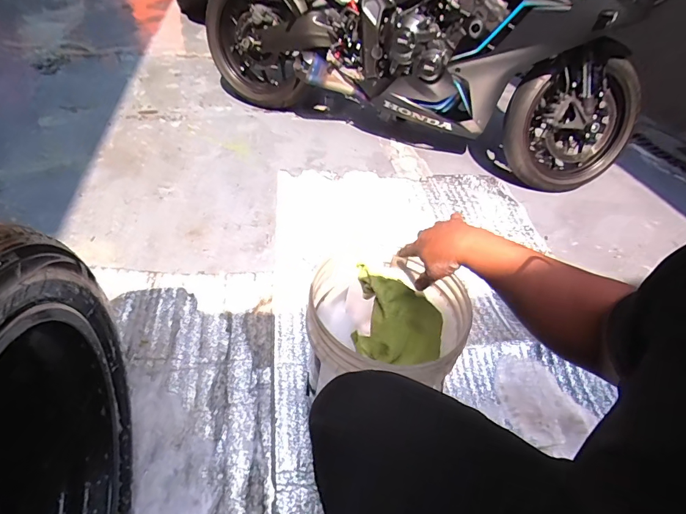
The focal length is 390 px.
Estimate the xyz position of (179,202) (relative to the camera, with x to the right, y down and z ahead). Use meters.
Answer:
(-0.587, -0.197, 1.420)

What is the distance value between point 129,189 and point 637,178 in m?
2.221

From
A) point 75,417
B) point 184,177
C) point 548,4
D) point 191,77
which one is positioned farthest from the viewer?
point 191,77

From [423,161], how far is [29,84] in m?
1.893

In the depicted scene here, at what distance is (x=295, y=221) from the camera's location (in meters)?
1.390

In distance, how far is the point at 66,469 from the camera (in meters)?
0.661

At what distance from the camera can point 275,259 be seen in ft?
4.141

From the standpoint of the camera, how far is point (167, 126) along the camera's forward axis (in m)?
1.774

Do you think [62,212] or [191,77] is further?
[191,77]

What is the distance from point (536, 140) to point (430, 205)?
2.059 ft

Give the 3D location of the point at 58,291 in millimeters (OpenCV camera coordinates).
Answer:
(-360, 44, 504)

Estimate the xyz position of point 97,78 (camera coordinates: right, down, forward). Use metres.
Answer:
(-1.246, -0.908, 2.018)

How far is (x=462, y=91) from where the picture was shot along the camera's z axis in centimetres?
155.9

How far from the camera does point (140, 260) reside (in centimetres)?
121.1

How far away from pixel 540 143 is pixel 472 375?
1211mm

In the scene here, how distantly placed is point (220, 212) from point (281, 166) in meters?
0.355

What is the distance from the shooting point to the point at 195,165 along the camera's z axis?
159.1cm

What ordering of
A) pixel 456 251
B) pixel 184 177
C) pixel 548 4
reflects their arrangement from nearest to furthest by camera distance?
1. pixel 456 251
2. pixel 548 4
3. pixel 184 177

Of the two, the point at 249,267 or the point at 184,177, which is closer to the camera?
the point at 249,267

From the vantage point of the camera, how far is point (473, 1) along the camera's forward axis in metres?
1.356

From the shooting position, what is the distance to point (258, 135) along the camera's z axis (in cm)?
177.3

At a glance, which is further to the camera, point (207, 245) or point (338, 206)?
point (338, 206)

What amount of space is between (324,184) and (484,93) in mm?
767
